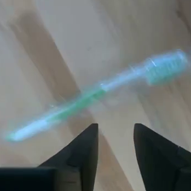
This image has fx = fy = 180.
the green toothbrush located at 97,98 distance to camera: 15.9 cm.
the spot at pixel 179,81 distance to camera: 13.9 cm.
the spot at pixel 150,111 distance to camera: 15.1 cm.
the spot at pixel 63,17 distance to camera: 14.6 cm.
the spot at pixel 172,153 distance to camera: 6.6 cm.
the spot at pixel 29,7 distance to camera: 15.0 cm.
